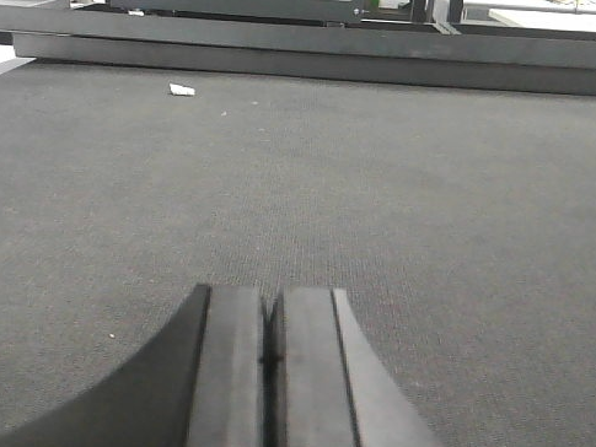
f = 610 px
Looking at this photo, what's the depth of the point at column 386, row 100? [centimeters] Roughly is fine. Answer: 88 centimeters
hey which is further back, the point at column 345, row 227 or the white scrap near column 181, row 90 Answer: the white scrap near column 181, row 90
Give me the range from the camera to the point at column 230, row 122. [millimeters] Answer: 732 millimeters
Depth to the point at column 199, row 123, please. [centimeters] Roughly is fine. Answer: 72 centimeters
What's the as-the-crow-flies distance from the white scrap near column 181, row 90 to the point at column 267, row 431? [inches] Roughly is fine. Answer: 31 inches
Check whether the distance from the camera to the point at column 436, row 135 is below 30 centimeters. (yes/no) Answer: no
